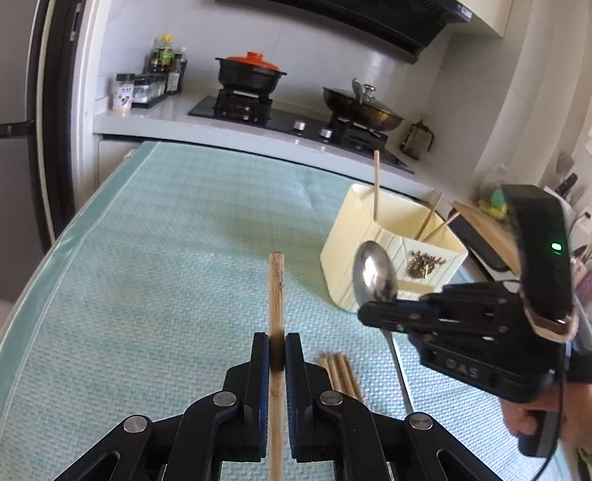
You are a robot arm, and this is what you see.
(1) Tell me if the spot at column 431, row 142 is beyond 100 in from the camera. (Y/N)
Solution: N.
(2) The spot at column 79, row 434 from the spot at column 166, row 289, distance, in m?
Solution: 0.19 m.
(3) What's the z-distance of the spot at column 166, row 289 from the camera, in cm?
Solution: 30 cm.
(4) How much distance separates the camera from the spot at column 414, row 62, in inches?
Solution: 41 in.
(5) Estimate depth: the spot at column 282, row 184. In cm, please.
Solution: 62 cm.
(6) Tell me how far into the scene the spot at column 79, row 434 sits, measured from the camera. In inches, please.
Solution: 5 in.
